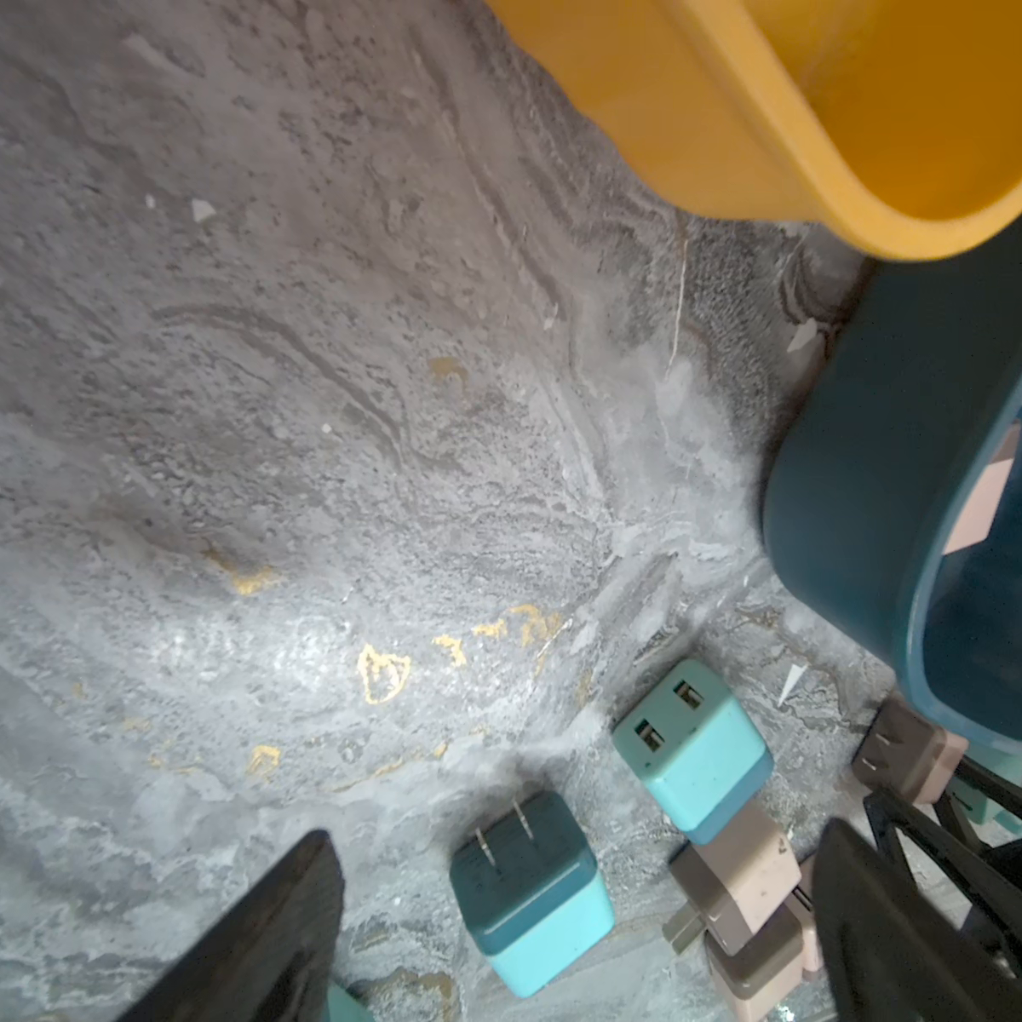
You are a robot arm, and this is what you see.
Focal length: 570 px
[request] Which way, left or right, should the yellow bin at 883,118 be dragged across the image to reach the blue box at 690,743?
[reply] Left
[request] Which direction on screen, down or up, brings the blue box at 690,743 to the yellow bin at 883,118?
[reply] Up
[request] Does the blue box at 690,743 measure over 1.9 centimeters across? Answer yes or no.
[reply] Yes
